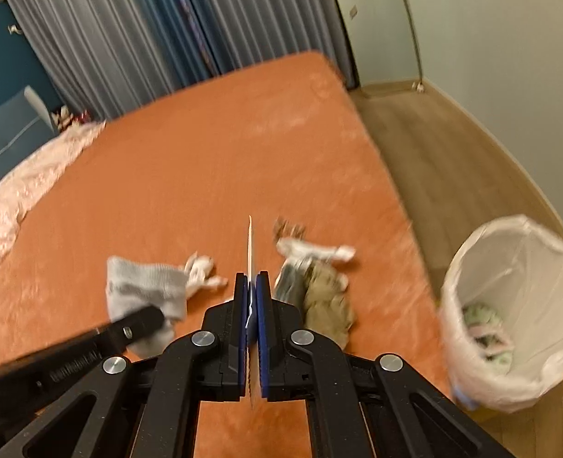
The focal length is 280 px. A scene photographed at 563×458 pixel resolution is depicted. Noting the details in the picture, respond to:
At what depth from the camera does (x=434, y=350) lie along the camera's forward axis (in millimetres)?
281

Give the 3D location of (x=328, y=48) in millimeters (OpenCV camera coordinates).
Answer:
(347, -1204, 1629)

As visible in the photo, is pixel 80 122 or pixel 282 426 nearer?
pixel 282 426

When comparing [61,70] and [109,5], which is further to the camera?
[61,70]

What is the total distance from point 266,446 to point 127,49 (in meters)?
2.321

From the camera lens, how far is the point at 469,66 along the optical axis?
1.052 meters

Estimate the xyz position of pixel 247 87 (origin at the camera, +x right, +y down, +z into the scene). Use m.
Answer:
(-0.133, -0.579, 1.066)

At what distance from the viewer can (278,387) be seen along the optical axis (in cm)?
7.2

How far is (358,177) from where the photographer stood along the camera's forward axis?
0.516 meters

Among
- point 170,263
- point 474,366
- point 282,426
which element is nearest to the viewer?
point 474,366

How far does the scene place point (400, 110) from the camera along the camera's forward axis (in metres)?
1.575

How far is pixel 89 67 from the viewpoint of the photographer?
1.596 metres

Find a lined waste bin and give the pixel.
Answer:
[521,317]

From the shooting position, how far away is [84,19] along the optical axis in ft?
4.263

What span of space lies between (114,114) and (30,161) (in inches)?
39.50

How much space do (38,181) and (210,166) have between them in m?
1.202

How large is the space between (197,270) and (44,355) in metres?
0.376

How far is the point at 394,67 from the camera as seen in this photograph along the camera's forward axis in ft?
5.598
